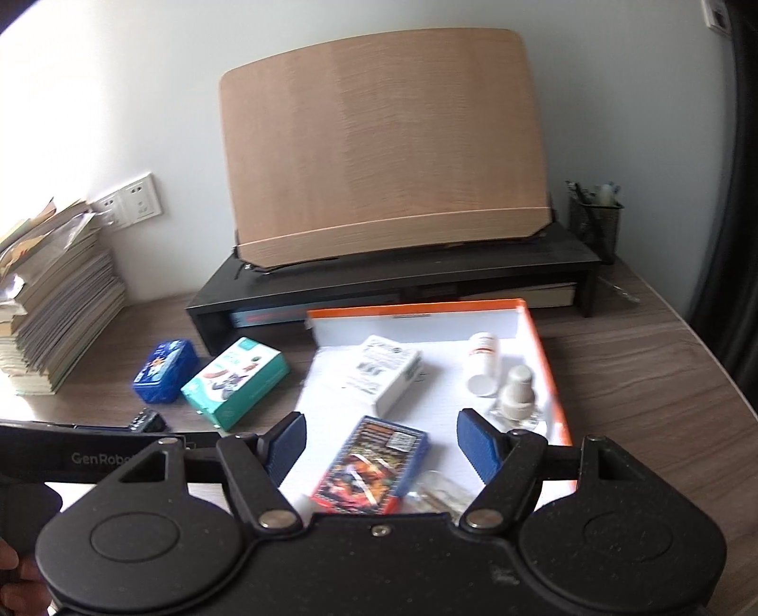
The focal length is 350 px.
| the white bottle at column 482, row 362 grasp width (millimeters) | 31 |
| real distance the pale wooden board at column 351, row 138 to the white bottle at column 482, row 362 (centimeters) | 29 |
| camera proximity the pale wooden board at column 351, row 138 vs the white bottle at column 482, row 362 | white bottle |
